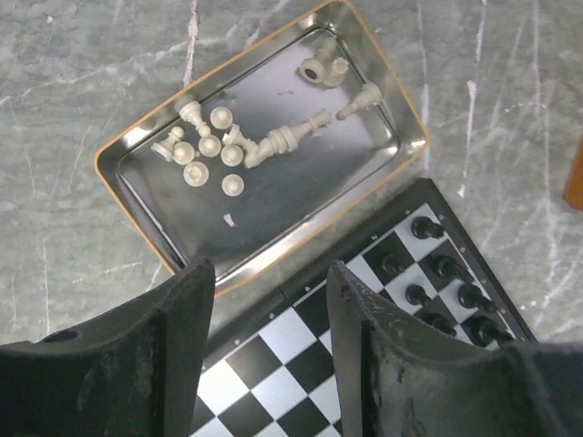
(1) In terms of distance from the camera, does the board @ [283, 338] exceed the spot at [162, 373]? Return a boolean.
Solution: True
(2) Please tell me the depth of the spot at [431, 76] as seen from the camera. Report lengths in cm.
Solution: I'd estimate 31.0 cm.
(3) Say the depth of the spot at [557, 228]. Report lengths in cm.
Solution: I'd estimate 33.6 cm.
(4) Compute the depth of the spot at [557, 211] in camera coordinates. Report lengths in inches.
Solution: The depth is 13.2 in.
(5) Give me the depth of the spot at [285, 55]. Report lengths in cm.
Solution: 28.8 cm from the camera.
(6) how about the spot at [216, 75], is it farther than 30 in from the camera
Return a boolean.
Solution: False
